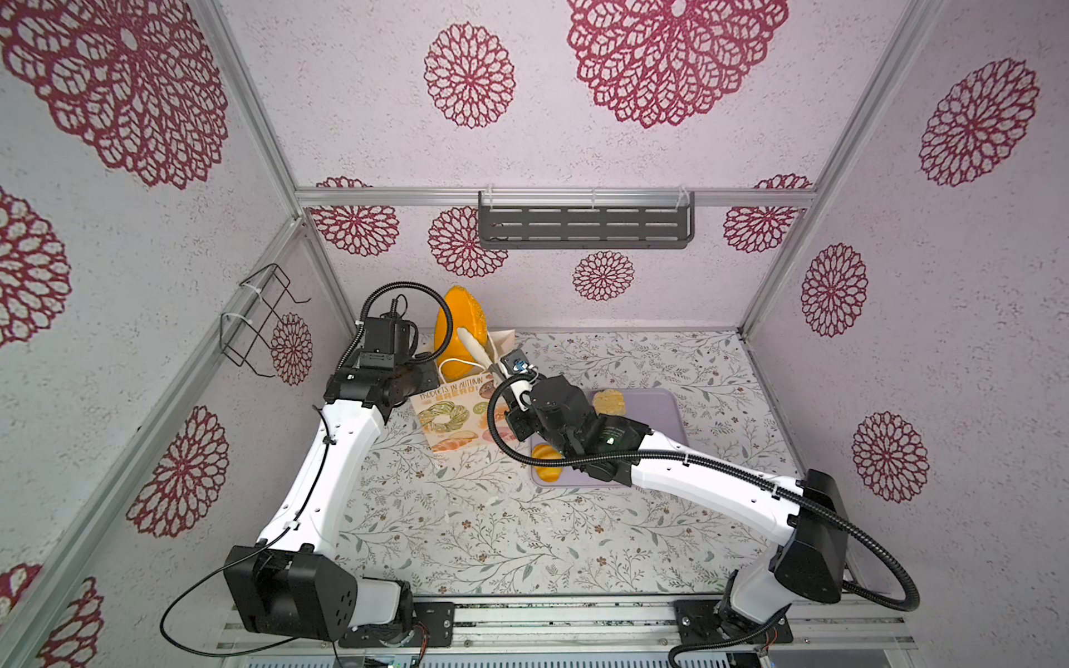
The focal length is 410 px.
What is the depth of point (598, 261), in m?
1.117
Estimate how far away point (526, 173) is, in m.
0.924
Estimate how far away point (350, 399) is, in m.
0.514
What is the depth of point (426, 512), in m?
0.894
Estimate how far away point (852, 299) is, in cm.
88.0
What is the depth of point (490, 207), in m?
0.946
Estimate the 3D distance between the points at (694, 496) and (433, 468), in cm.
63.1
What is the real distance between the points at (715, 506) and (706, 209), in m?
0.770
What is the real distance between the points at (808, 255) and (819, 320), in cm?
17.0
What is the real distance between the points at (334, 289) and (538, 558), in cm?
86.3
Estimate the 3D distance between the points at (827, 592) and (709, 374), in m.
0.753
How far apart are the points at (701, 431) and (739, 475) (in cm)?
58.2
